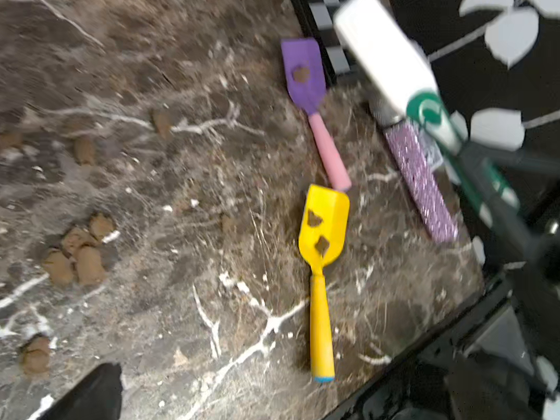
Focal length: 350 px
* **tool tip to the yellow hand trowel at (323, 227):** 34.2 cm
